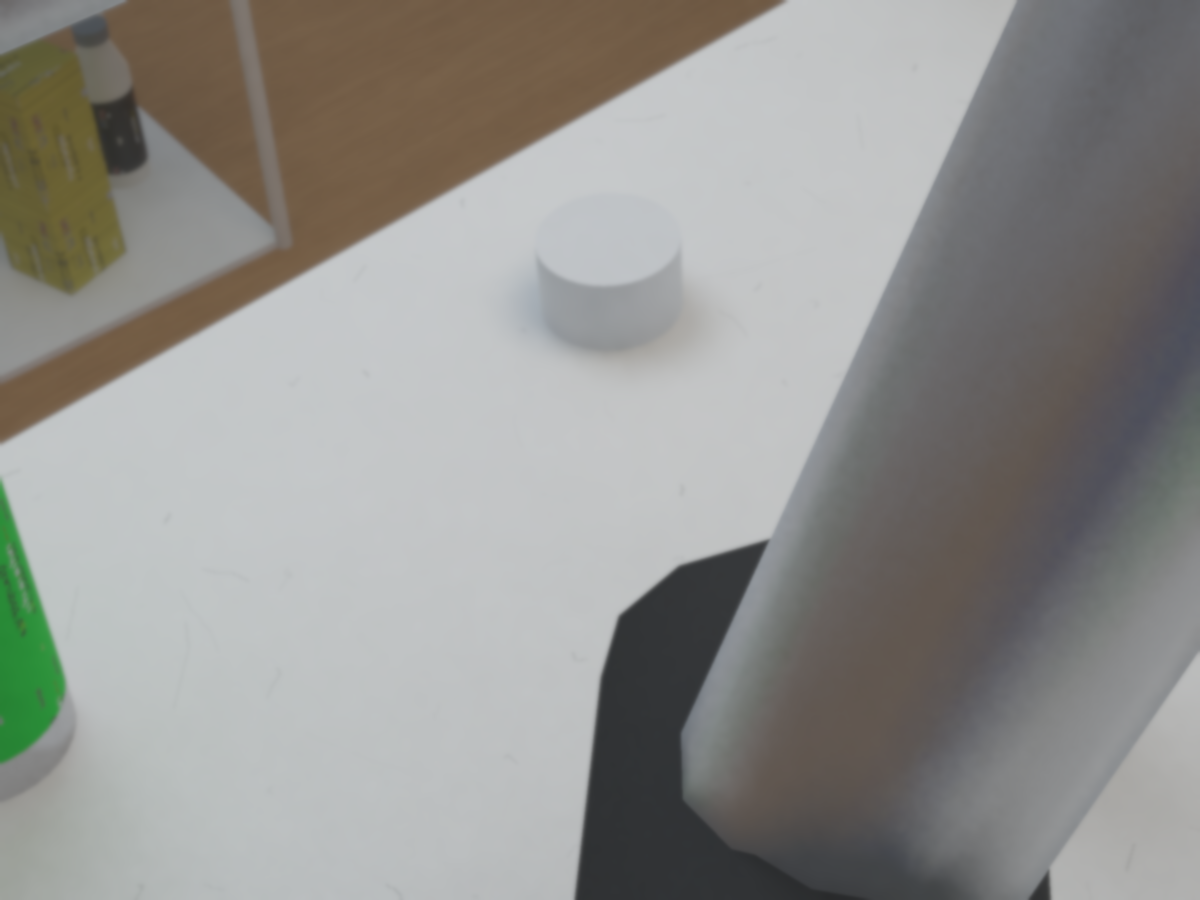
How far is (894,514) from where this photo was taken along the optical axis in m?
0.366

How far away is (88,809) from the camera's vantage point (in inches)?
25.30

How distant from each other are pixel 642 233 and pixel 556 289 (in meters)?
0.035

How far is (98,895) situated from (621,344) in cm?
25.4

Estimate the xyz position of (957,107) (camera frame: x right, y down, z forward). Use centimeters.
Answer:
(13.2, -12.6, 85.5)

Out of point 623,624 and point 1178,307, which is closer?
point 1178,307

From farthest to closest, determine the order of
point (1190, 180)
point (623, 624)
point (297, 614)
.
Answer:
point (297, 614) → point (623, 624) → point (1190, 180)

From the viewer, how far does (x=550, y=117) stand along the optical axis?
2.089 meters

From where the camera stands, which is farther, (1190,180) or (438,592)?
(438,592)

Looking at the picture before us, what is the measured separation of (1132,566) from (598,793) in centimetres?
15.3

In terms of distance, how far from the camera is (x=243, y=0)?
5.912 ft

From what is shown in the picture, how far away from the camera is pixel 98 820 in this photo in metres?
0.640

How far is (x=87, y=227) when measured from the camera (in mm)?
1914

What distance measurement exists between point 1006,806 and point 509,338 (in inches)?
15.85

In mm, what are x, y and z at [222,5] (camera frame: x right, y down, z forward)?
(-365, -430, 2246)

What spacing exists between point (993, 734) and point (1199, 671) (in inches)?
11.65

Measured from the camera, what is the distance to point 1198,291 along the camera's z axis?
314mm

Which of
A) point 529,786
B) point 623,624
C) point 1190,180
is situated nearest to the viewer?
point 1190,180

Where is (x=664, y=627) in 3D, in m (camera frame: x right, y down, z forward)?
(0.013, 0.037, 0.482)

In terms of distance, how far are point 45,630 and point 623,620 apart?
0.207 m

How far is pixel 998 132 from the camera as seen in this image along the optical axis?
330mm

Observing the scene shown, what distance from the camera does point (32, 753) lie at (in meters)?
0.642
